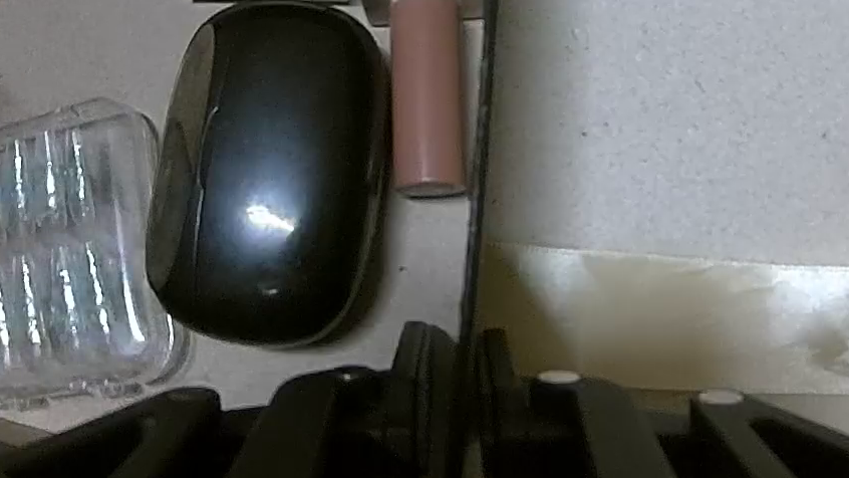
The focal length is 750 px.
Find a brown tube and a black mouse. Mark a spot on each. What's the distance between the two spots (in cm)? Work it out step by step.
Brown tube: pixel (425, 21), depth ≈ 16.7 cm
Black mouse: pixel (274, 148), depth ≈ 15.0 cm
Difference across the image ≈ 4.2 cm
Depth difference = 16.7 - 15.0 = 1.7 cm
Distance = √(difference across the image² + depth difference²) = √(4.2² + 1.7²) = 4.5 cm
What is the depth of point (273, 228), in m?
0.147
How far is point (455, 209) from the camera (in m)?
0.175
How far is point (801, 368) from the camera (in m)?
0.159
